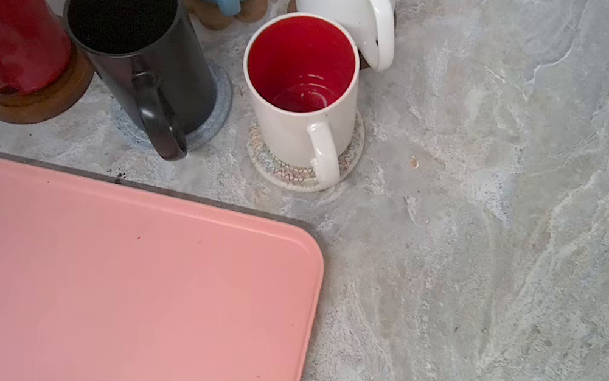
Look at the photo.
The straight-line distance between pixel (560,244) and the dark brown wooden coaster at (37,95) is 0.476 m.
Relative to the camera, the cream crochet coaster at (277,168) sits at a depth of 0.370 m.
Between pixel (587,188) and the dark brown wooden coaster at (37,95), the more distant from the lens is the dark brown wooden coaster at (37,95).
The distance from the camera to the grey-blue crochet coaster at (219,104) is 0.400 m.
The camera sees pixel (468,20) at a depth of 0.431 m.
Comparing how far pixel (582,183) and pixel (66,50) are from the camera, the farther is pixel (66,50).
